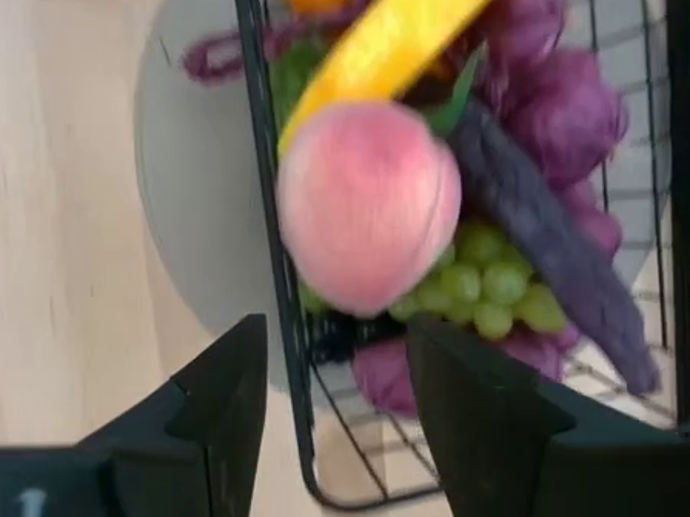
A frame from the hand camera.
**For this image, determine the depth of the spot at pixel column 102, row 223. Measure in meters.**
0.283 m.

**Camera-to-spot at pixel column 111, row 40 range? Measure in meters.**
0.276 m.

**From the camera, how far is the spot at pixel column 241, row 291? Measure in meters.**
0.308 m.

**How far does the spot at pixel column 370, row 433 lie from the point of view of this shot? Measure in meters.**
0.341 m.

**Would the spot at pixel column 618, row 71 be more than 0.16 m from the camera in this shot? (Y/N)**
Y.

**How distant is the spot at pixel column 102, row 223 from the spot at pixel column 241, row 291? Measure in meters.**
0.092 m.

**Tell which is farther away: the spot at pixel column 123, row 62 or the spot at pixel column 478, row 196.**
The spot at pixel column 123, row 62.

